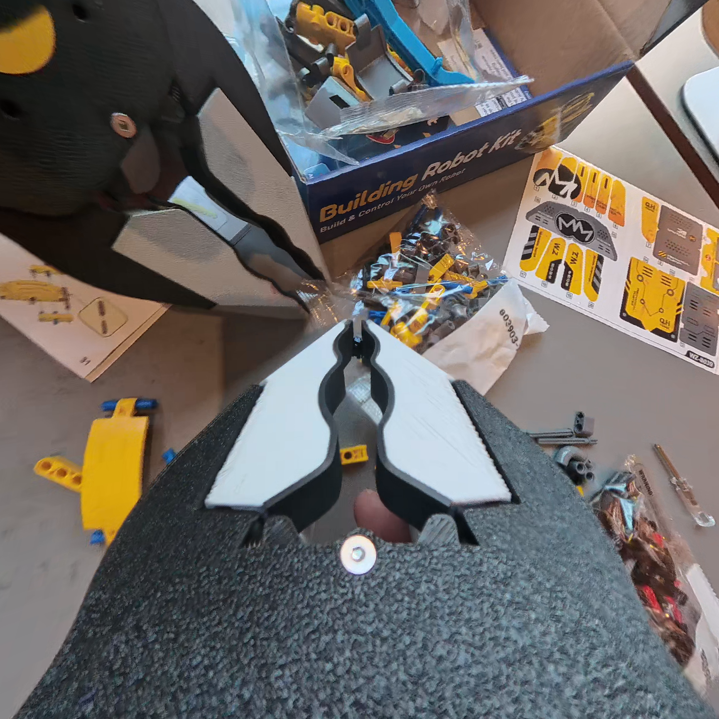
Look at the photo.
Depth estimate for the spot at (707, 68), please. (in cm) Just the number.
29.5
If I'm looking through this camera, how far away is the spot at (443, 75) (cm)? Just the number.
18.8
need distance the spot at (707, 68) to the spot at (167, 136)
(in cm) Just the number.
48.5
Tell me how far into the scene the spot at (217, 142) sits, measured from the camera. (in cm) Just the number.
11.3
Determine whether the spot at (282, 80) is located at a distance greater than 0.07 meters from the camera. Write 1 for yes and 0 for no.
1
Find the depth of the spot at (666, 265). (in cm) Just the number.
24.8
